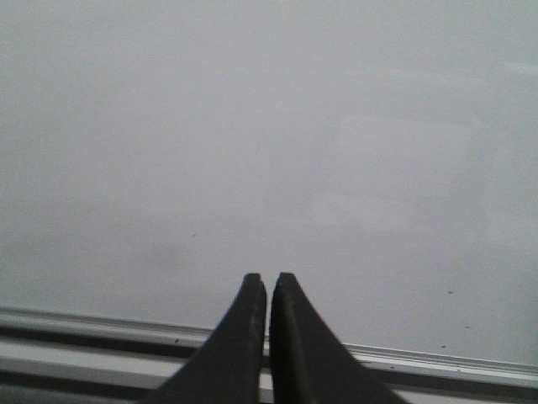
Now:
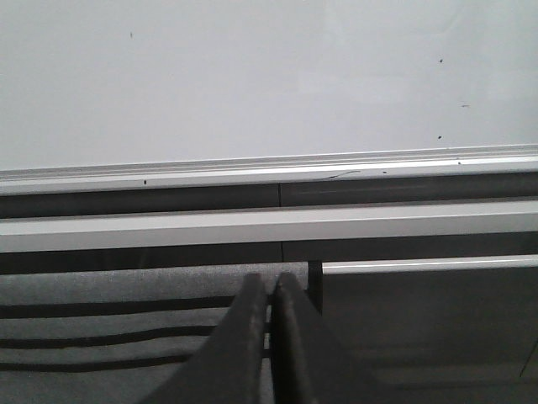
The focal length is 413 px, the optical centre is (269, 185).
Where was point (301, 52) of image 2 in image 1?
[332, 267]
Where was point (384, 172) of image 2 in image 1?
[392, 367]
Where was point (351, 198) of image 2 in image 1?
hidden
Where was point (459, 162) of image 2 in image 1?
[459, 370]
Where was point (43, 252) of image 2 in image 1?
[67, 380]
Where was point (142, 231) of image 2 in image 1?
[163, 379]
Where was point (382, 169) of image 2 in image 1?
[390, 364]
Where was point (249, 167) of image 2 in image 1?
hidden
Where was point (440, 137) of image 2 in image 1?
[444, 347]
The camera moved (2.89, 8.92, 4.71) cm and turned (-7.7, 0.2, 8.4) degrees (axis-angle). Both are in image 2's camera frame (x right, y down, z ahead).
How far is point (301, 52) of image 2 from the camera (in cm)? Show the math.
Match in image 1: (332, 267)
Lens distortion: small
With the camera's turn undone = (332, 267) rotated by (7.7, -0.2, -8.4) degrees = (337, 201)
Disparity in y = 201 - 52 = 149 px
Pixels from centre = 201 - 185 = 16 px
Depth = (focal length * move down - pixels from centre * move ahead) / disparity = (413 * 8.92 - 16 * 4.71) / 149 = (3683.96 - 75.36) / 149 = 3608.6 / 149 = 24.2 cm
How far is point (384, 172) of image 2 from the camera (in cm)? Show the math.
Match in image 1: (392, 367)
Lens distortion: small
With the camera's turn undone = (392, 367) rotated by (7.7, -0.2, -8.4) degrees = (405, 286)
Disparity in y = 286 - 172 = 114 px
Pixels from centre = 286 - 185 = 101 px
Depth = (focal length * move down - pixels from centre * move ahead) / disparity = (413 * 8.92 - 101 * 4.71) / 114 = (3683.96 - 475.71) / 114 = 3208.25 / 114 = 28.1 cm
